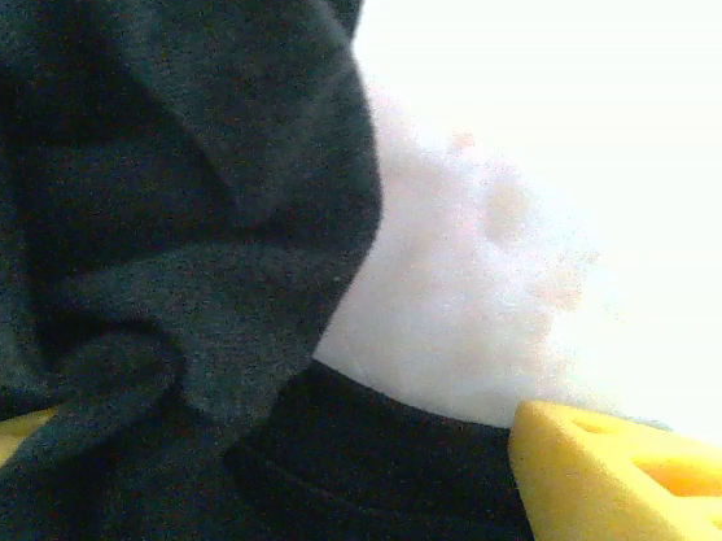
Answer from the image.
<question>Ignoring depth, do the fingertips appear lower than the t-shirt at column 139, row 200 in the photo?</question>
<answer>Yes.</answer>
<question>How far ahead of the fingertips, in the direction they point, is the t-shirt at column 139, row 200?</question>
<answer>Looks like 0.009 m.</answer>
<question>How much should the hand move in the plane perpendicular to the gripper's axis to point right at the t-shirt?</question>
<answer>It needs 0.028 m to the left and 0.041 m up.</answer>
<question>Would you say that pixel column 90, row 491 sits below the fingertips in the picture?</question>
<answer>Yes.</answer>
